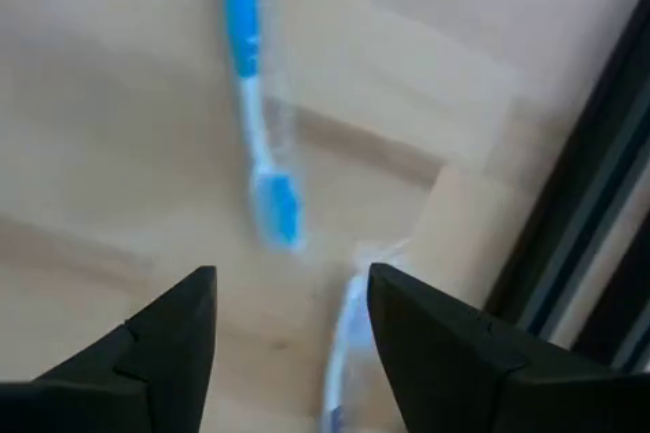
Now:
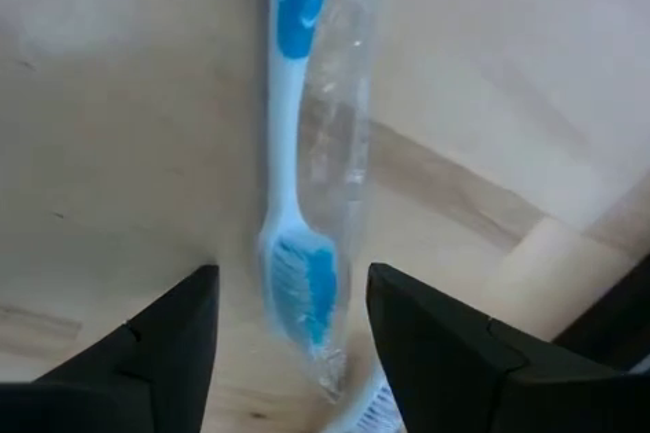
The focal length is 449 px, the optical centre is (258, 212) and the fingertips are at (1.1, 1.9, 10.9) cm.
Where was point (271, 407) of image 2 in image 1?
[289, 335]
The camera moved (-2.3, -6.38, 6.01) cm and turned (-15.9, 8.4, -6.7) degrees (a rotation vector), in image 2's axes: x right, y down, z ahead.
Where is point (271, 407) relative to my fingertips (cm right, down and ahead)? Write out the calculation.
Match in image 1: (289, 335)
Lens distortion: small
With the camera's turn undone = (289, 335) rotated by (15.9, -8.4, 6.7) degrees = (216, 207)
Shift in y = 207 - 407 = -200 px
Pixels from centre = 207 - 212 = -5 px
Depth = (focal length * move down - pixels from centre * move ahead) / shift = (449 * (-6.38) - (-5) * 6.01) / (-200) = (-2864.62 - (-30.05)) / (-200) = -2834.57 / (-200) = 14.2 cm
Right of the camera = (x - centre x) * depth / focal length = (271 - 258) * 14.2 / 449 = 0.4 cm
Down from the camera = (y - centre y) * depth / focal length = (407 - 212) * 14.2 / 449 = 6.2 cm
From the fingertips = (right, down, depth) - fingertips = (0.4, 6.2, 14.2) - (1.1, 1.9, 10.9) = (-0.7, 4.3, 3.3) cm
Would closing now pinch that exact spot? no
